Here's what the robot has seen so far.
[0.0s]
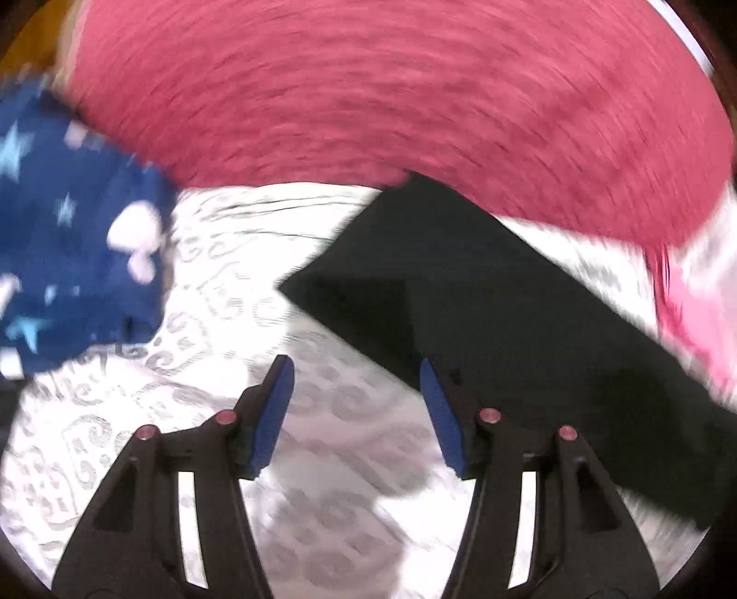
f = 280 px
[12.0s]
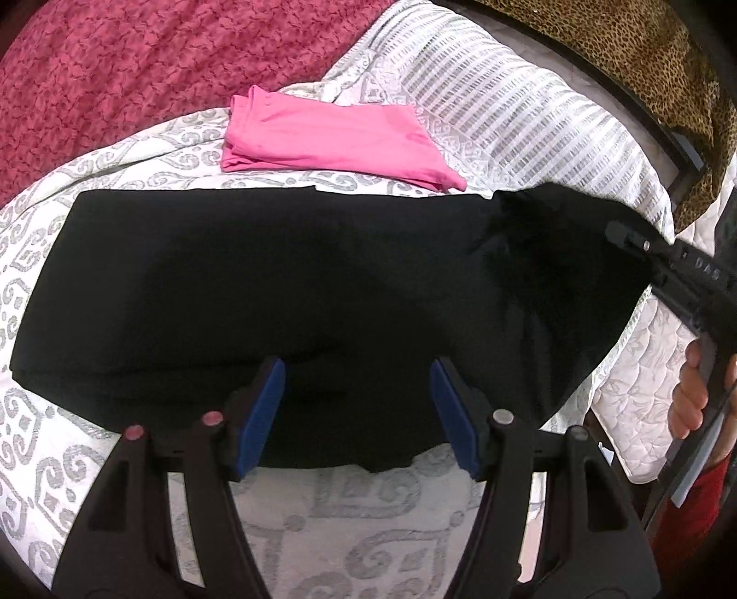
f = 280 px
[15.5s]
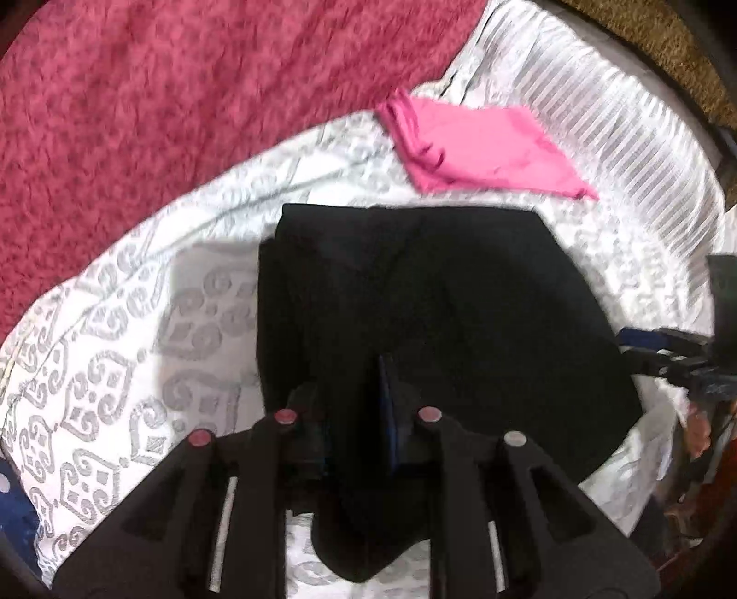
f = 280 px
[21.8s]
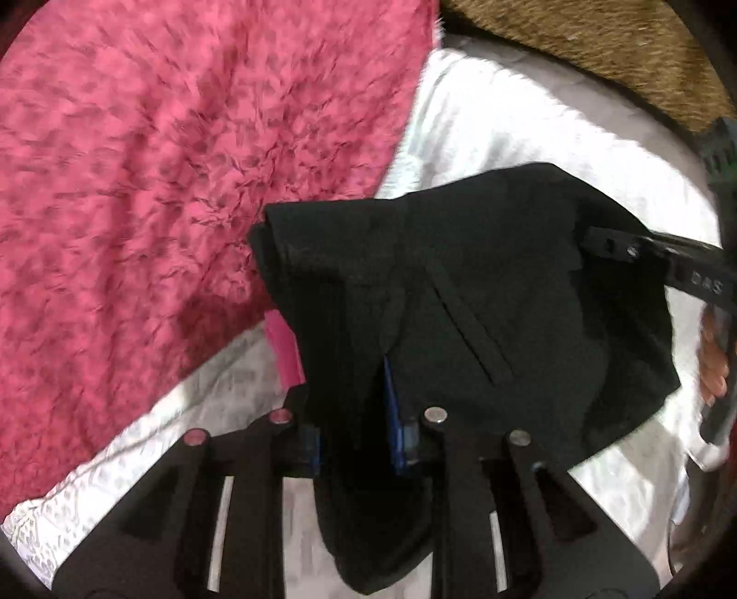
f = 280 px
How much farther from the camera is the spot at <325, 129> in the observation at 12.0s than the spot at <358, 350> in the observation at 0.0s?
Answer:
12.2 cm
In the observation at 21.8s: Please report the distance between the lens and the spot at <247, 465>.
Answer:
roughly 5.6 cm
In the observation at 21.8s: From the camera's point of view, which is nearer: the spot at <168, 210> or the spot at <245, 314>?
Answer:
the spot at <168, 210>
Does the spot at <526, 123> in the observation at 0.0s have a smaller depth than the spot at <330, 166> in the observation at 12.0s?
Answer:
yes
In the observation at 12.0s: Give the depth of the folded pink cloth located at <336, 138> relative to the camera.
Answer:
roughly 30.7 cm
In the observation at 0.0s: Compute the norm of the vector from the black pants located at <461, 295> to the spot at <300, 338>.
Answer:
roughly 12.4 cm
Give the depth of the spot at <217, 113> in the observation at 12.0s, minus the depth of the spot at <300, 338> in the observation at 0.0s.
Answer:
9.3 cm
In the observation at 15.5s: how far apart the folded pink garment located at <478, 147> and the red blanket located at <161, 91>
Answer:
roughly 33.9 cm
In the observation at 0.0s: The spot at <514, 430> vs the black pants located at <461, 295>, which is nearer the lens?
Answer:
the spot at <514, 430>
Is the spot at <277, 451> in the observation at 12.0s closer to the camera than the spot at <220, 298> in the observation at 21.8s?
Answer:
yes
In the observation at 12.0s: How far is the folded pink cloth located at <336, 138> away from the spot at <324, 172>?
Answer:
roughly 5.8 cm
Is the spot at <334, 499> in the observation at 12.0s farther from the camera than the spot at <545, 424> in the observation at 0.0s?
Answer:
no
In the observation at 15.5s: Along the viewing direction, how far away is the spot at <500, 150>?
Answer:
roughly 29.7 cm
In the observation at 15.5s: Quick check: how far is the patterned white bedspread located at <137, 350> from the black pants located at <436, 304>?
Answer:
roughly 22.8 cm
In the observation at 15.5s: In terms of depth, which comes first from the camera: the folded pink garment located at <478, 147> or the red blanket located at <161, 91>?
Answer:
the red blanket
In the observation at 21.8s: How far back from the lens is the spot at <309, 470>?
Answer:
roughly 6.7 cm
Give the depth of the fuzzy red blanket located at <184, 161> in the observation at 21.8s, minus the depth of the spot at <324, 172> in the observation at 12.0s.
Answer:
-15.4 cm
